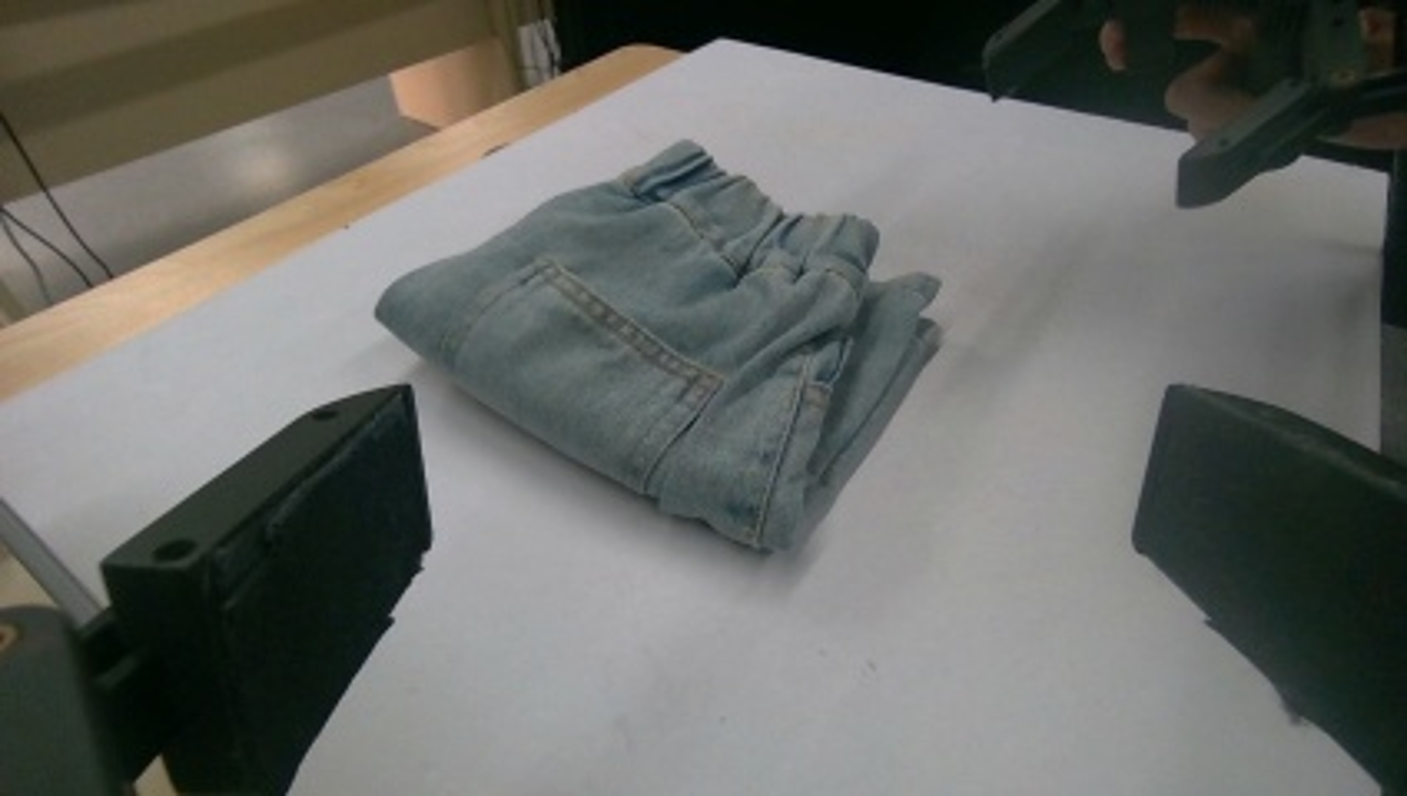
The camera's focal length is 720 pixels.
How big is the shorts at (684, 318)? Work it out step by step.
Actual size ≈ 17.4 cm
Edge pixels: (522, 219), (878, 438)
Size in pixels = √((878 − 522)² + (438 − 219)²) = 418 px
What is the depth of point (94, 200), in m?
1.88
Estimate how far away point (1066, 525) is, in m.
0.26
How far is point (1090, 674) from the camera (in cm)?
22.1
